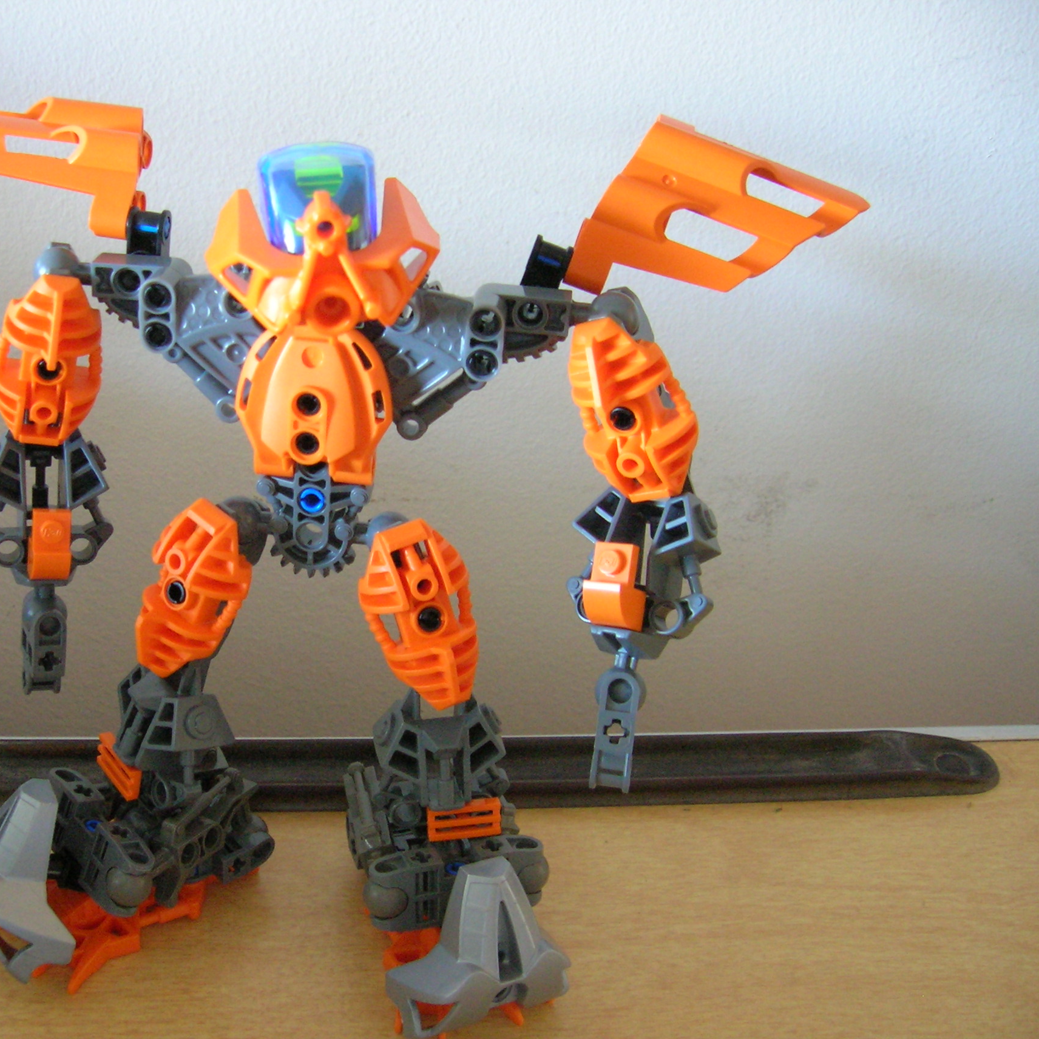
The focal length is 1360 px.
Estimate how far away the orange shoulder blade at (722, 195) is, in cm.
25.9
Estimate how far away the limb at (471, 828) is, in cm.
29.9
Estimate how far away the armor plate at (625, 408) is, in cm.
26.4
